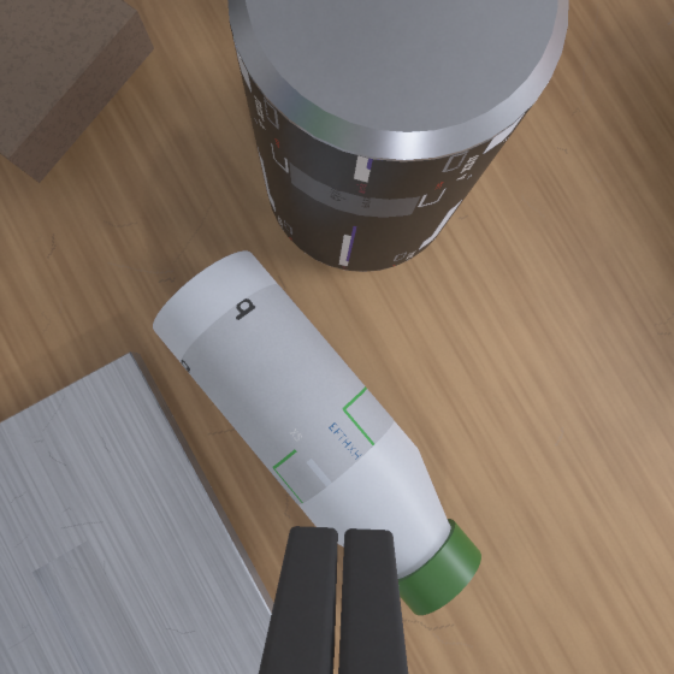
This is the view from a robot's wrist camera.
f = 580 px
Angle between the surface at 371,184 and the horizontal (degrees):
90
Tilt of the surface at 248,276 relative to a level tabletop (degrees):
44
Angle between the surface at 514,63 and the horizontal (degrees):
0
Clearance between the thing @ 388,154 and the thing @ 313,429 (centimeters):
1.6
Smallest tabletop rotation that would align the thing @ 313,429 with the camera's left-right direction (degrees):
50
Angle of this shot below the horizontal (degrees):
83
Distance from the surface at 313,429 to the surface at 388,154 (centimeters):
8.8
